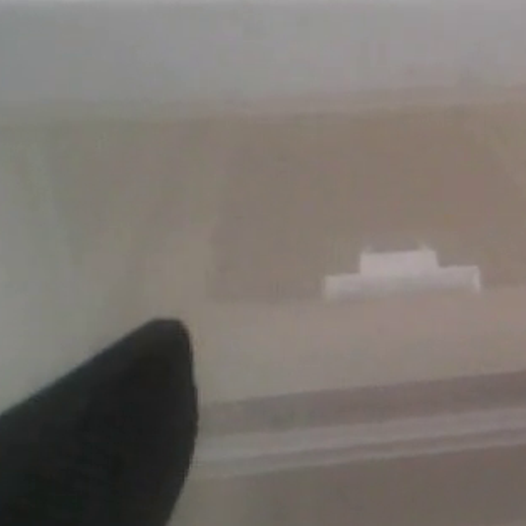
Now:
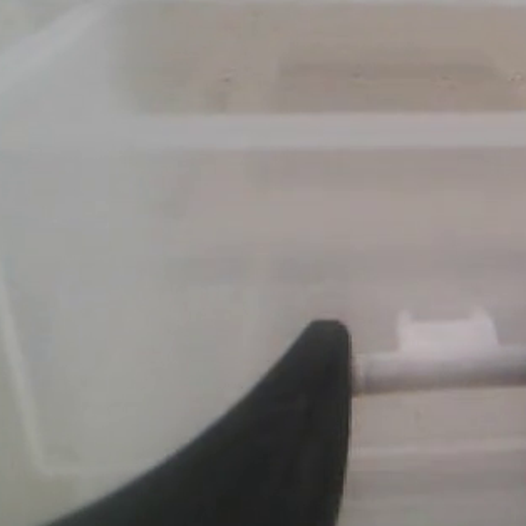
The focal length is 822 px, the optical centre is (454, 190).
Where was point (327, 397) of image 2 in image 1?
on the gripper
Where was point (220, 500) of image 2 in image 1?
on the gripper
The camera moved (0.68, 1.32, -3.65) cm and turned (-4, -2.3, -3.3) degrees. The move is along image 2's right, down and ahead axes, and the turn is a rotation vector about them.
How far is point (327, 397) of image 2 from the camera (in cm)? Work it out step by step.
In image 1: it moves with the camera, so can't triangulate
Estimated depth ≈ 9.9 cm
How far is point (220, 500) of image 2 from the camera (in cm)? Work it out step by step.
In image 1: it moves with the camera, so can't triangulate
Estimated depth ≈ 7.2 cm
